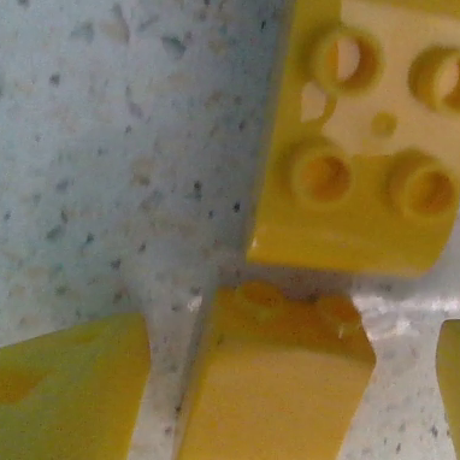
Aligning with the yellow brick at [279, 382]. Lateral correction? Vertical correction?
left by 0.2 centimetres / down by 0.1 centimetres
